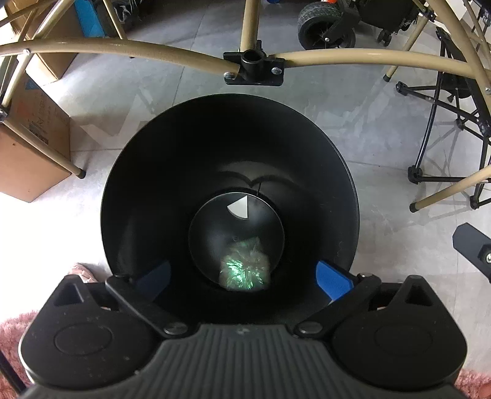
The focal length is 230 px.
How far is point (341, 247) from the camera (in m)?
0.187
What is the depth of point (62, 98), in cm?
53.4
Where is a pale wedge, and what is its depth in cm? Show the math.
Position in the image: (238, 208)
Edges: (236, 200), (246, 218)
Size in the image = sqrt((246 - 236)**2 + (218 - 200)**2) = 21 px
Actual size ~ 3.8 cm
Distance = focal length * actual size / size in the image = 230 * 3.8 / 21 = 41.6 cm
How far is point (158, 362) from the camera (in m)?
0.044
